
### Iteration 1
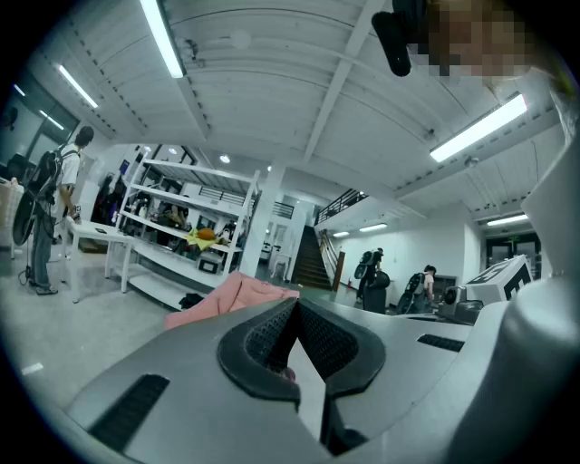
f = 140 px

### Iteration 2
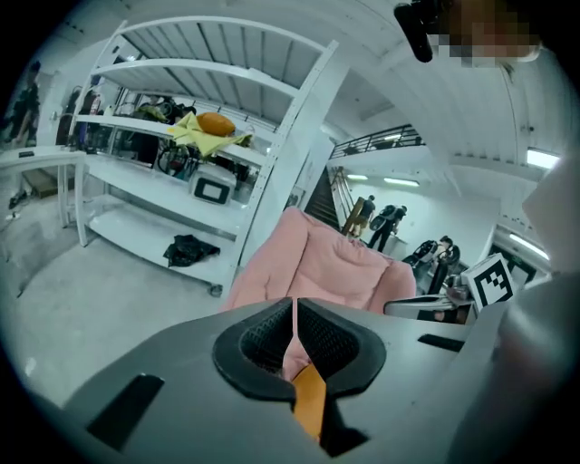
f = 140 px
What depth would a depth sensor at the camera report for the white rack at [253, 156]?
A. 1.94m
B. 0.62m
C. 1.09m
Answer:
B.
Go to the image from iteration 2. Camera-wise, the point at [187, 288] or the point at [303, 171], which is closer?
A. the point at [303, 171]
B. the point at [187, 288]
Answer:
B.
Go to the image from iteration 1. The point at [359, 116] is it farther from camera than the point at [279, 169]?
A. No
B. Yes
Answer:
A.
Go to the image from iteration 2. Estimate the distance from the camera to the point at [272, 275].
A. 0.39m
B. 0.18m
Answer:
A.
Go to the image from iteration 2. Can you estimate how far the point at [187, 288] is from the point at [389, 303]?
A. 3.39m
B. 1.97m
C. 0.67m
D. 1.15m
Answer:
D.
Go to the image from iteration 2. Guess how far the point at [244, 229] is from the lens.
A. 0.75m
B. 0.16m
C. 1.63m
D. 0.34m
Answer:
A.
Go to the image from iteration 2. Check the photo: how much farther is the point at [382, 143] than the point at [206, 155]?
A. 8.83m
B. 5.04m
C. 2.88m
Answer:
C.
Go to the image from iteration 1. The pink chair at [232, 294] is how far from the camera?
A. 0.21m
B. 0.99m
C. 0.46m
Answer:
B.
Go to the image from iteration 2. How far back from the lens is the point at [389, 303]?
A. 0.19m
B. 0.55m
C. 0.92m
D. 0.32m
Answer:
A.
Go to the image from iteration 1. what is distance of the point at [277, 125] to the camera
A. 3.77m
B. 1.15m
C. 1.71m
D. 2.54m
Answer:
C.
